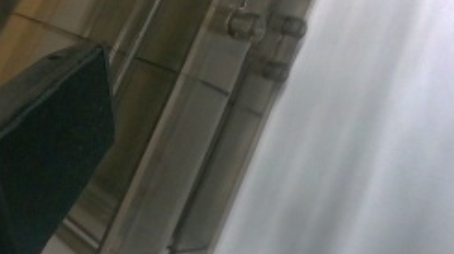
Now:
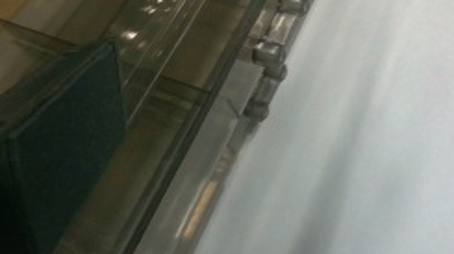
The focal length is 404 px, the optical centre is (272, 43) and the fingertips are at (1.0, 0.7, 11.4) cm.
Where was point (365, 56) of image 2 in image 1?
out of view
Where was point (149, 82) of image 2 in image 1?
[132, 64]
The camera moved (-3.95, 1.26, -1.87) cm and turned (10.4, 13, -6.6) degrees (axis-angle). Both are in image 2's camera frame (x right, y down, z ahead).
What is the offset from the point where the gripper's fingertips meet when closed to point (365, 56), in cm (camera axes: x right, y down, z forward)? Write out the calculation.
Same point in image 1: out of view, so can't triangulate
Estimated depth ≈ 24.7 cm
Right of the camera = (x − centre x) × depth / focal length = (365 − 272) × 24.7 / 404 = 5.7 cm
Down from the camera = (y − centre y) × depth / focal length = (56 − 43) × 24.7 / 404 = 0.8 cm
From the fingertips = (right, down, depth) − fingertips = (5.7, 0.8, 24.7) − (1.0, 0.7, 11.4) = (4.7, 0.1, 13.3) cm
Is that point where the fingertips would close? no
